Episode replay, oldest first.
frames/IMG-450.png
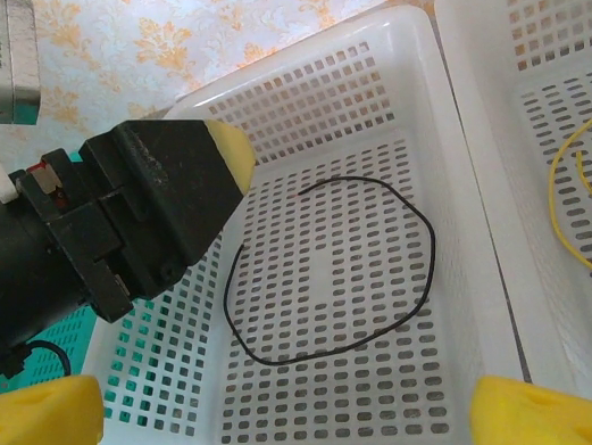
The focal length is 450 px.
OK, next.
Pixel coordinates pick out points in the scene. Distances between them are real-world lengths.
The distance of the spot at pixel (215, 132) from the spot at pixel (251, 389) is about 9.0 in.
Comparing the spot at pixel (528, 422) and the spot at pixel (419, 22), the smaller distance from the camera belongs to the spot at pixel (528, 422).
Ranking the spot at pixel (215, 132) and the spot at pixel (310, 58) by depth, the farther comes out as the spot at pixel (310, 58).
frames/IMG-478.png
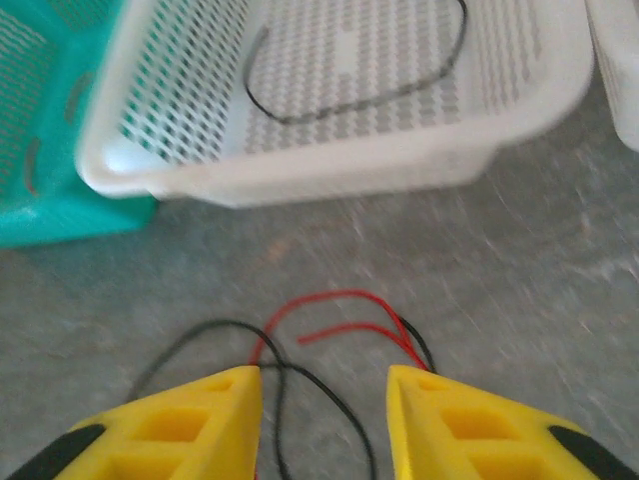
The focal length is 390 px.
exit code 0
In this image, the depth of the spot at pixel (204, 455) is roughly 2.2 in.
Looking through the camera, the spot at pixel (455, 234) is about 9.7 in away.
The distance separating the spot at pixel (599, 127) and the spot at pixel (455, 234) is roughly 4.4 in.
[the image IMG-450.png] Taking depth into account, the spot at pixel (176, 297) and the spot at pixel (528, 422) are 12.7 in apart.
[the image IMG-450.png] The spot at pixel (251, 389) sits 13.5 in from the camera.
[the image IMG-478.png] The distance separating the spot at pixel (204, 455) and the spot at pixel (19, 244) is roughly 16.4 in.
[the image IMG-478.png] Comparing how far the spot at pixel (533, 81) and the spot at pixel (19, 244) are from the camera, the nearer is the spot at pixel (533, 81).
